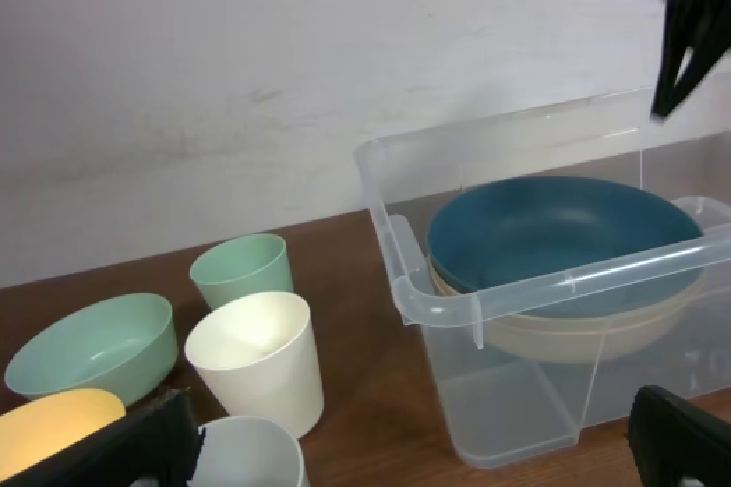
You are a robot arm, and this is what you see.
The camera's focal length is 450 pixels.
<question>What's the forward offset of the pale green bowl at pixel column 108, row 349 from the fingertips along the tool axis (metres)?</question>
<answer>0.261</answer>
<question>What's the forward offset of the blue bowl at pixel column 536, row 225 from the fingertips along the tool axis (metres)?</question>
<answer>0.324</answer>
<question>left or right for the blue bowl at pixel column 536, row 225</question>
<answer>right</answer>
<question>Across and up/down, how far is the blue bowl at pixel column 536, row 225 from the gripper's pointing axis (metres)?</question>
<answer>0.111 to the right, 0.093 down</answer>
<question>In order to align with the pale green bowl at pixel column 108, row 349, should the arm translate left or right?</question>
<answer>left</answer>
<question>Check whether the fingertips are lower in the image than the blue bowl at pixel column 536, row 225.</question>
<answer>yes</answer>
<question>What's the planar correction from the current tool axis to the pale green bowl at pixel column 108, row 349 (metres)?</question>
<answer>0.287 to the left, 0.191 down</answer>
